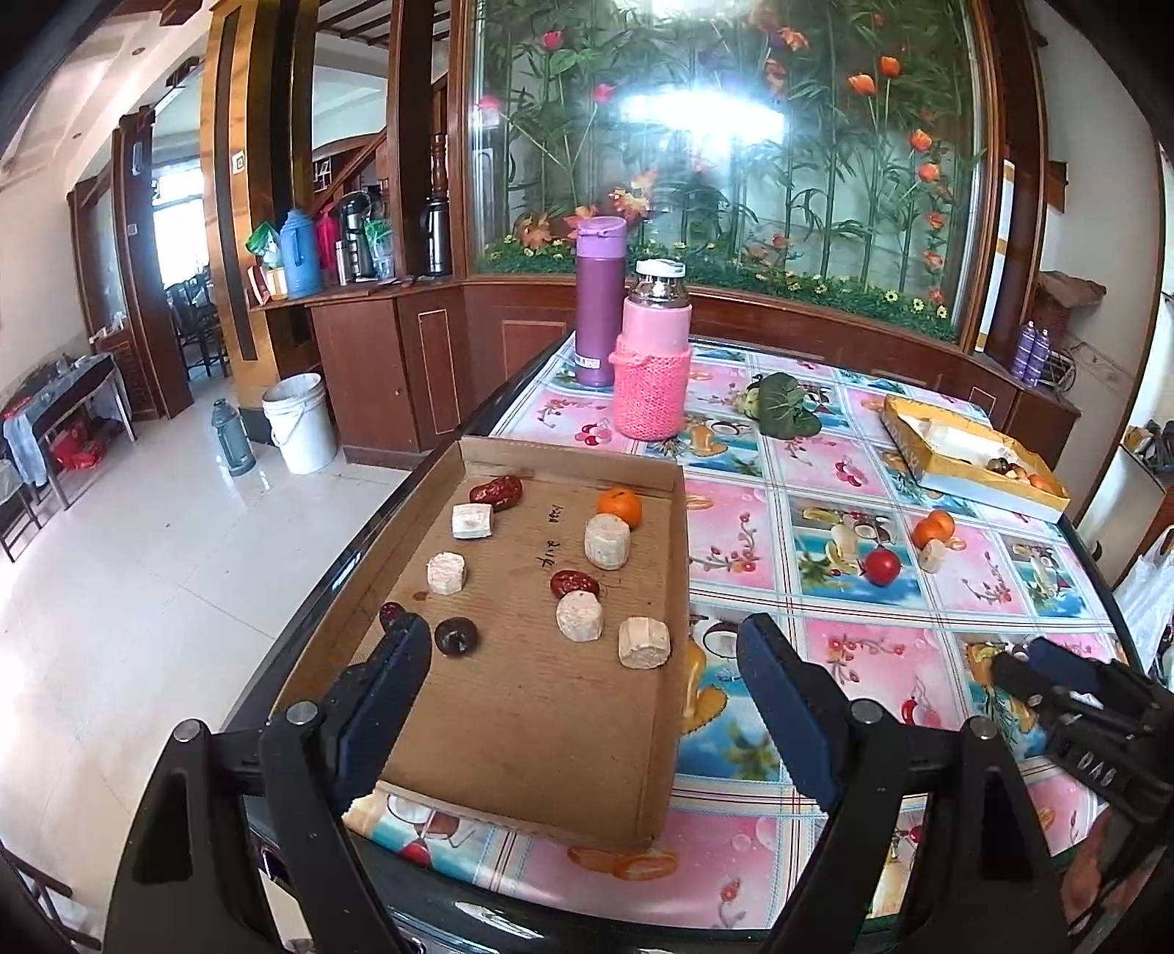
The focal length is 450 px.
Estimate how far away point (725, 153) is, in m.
1.05
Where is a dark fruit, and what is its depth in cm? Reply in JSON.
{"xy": [457, 635], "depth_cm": 25.4}
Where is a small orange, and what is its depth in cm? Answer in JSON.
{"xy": [618, 507], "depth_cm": 34.7}
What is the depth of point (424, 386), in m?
1.55
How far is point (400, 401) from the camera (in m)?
1.55
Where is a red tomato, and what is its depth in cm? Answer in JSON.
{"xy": [881, 566], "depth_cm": 30.7}
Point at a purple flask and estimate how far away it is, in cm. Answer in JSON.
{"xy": [599, 301], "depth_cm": 53.1}
